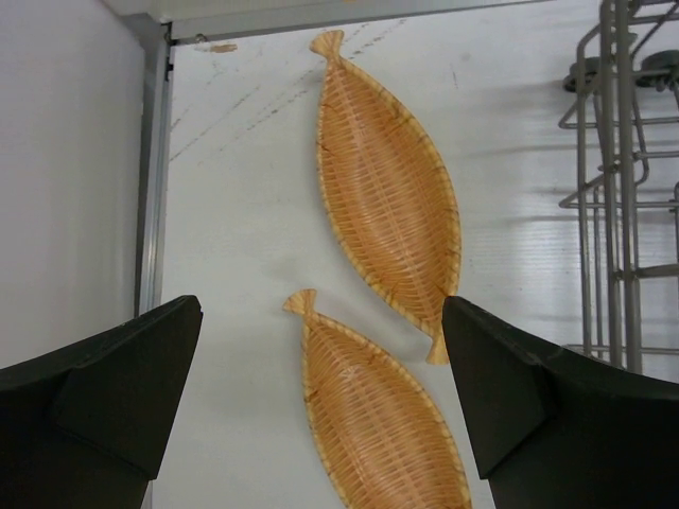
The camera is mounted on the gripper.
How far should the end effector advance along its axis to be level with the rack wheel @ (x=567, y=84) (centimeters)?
Approximately 24.8 centimeters
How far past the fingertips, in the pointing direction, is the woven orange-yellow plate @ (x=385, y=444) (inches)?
Approximately 0.8 inches
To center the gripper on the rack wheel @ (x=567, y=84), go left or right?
Right
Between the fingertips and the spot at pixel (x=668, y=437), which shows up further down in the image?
The spot at pixel (x=668, y=437)
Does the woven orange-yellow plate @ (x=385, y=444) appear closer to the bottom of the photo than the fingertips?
Yes
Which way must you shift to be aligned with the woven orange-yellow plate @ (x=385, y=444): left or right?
Right
